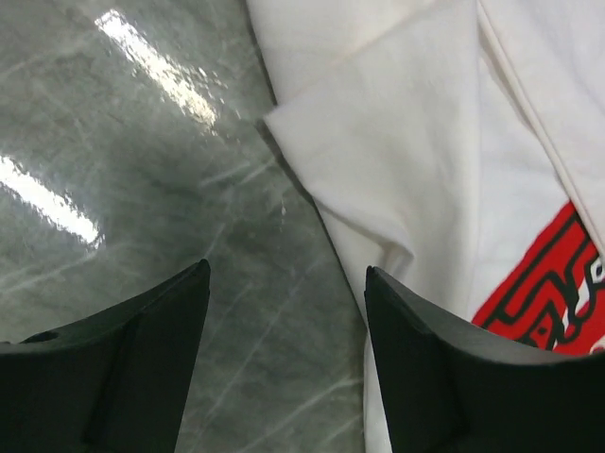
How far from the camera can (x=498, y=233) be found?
21.9 cm

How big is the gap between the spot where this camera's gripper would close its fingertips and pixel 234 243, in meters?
0.032

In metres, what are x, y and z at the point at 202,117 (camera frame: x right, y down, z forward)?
(-0.040, -0.046, 0.151)

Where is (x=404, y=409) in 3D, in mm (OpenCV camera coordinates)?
(26, 46, 93)

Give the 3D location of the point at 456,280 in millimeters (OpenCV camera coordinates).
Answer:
(78, 26, 186)

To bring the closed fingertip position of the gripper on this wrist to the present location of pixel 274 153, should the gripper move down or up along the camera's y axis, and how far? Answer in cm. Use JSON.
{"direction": "up", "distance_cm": 5.1}

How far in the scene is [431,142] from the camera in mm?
174

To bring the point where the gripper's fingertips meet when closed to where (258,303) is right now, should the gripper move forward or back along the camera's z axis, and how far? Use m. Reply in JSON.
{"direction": "forward", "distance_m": 0.028}

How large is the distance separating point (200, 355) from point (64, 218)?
0.275ft

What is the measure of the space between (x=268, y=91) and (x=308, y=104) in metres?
0.018

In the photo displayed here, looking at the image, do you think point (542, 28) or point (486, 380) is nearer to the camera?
point (486, 380)

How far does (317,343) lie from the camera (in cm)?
19.4

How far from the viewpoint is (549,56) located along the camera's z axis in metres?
0.195

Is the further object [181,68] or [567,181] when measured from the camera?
[567,181]

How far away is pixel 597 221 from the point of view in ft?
0.788

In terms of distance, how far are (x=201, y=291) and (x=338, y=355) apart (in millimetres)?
96

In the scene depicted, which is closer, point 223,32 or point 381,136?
point 223,32

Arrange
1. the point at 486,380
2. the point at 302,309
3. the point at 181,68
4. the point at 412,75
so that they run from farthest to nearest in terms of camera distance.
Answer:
1. the point at 302,309
2. the point at 412,75
3. the point at 181,68
4. the point at 486,380

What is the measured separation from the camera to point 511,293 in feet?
0.764

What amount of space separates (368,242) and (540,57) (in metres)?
0.133

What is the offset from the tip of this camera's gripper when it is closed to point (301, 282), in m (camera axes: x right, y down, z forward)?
(0.006, 0.009, 0.034)

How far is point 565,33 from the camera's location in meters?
0.203

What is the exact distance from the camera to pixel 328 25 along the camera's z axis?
0.159 m

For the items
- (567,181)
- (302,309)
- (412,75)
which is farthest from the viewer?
(567,181)

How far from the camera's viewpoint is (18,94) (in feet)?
0.423

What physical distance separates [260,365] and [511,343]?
5.35 inches

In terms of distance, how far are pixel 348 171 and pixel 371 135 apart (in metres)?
0.020
